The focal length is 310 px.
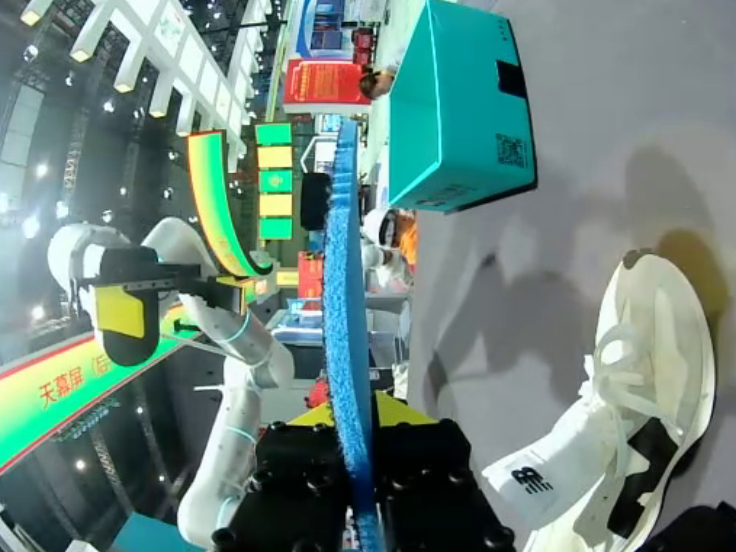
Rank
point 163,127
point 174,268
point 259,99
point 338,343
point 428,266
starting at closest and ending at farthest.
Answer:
point 338,343 → point 174,268 → point 428,266 → point 163,127 → point 259,99

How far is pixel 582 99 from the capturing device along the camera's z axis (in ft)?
0.779

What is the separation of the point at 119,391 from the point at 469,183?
22.423ft

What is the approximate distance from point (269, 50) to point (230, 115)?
8.447 feet

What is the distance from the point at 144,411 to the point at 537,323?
740.2 centimetres

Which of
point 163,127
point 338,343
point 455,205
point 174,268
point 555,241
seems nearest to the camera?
point 338,343

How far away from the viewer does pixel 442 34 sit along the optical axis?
0.319 m

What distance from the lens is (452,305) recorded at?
0.661 meters

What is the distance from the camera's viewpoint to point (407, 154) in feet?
2.126

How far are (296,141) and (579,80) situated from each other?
846.8cm

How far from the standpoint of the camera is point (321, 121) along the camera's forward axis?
7457 mm

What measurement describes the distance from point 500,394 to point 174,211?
26.418 feet

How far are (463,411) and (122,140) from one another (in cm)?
708.9

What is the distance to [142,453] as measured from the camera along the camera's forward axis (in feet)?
14.823

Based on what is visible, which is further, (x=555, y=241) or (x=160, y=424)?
(x=160, y=424)

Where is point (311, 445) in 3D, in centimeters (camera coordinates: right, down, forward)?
(-1.6, 4.9, 7.9)

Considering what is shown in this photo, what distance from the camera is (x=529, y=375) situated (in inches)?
14.10

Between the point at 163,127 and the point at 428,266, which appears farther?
the point at 163,127

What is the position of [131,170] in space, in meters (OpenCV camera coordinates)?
(-4.961, -2.269, 4.797)

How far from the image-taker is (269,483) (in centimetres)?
6.4

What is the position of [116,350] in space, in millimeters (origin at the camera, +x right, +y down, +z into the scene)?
(-226, 66, 203)

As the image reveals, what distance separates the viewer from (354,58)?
6.214 m
